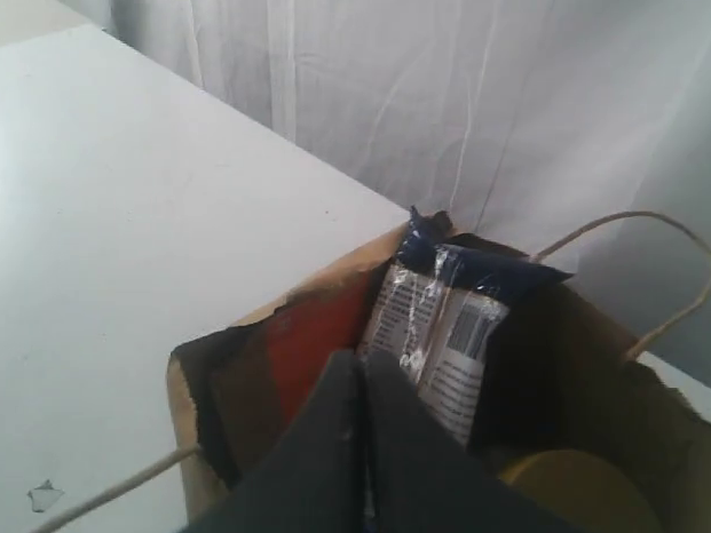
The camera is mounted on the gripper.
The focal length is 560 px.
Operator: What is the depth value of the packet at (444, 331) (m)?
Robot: approx. 0.286m
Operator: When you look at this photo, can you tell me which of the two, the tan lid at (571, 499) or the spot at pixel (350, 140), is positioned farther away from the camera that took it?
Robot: the spot at pixel (350, 140)
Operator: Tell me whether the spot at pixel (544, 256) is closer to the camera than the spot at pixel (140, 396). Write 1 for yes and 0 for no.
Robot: 0
